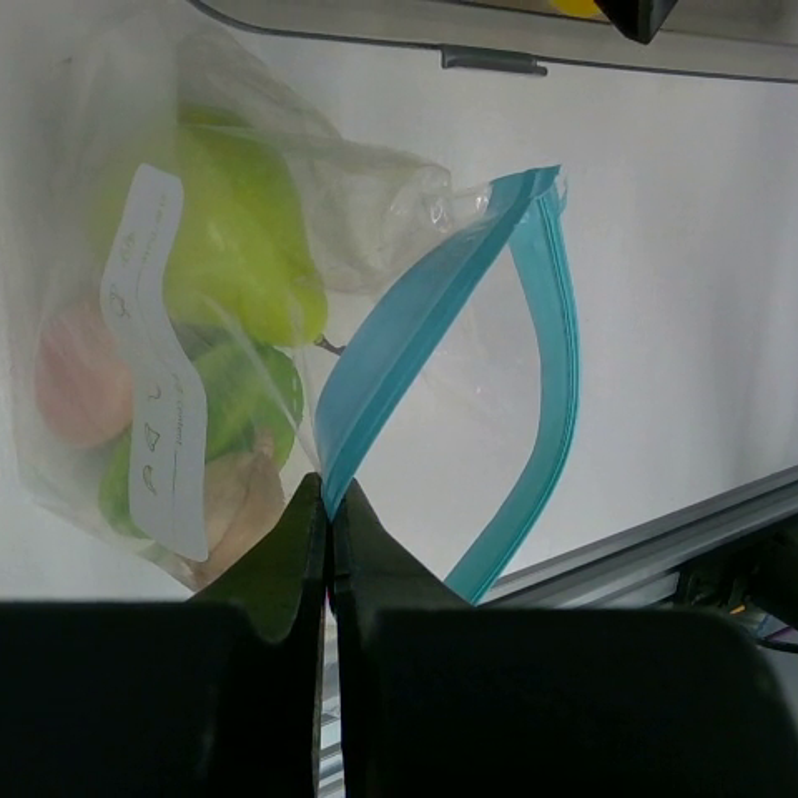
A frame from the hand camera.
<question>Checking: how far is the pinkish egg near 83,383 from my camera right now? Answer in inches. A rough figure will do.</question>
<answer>10 in</answer>
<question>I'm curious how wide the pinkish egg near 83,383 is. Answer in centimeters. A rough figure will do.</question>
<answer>4 cm</answer>
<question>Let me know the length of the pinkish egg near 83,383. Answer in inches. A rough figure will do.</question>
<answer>2 in</answer>
